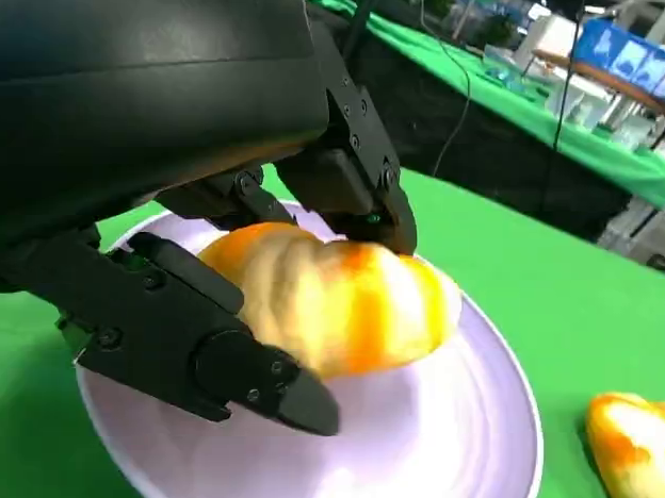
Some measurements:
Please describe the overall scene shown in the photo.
A black robotic gripper holds an orange and cream bread-like item over a pale, round plate on a green surface. A similar item lies to the right, partly out of view. In the background, another green-covered surface holds assorted clear containers and a blue object.
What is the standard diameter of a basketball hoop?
The standard diameter of a basketball hoop is 18 inches, or approximately 46 centimetres.
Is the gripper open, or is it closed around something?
The gripper is closed around an object.
Where along the depth axis is the plate at (469, 419), counting from the camera?
about 19.1 cm
Depth estimate for the spot at (284, 325), please.
about 12.3 cm
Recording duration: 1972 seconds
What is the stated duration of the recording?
The stated duration of the recording is 1972 seconds.
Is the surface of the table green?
Yes, the surface of the table is green.
How much extra distance from the camera does the spot at (530, 47) have compared with the spot at (580, 33)?
about 103.0 cm
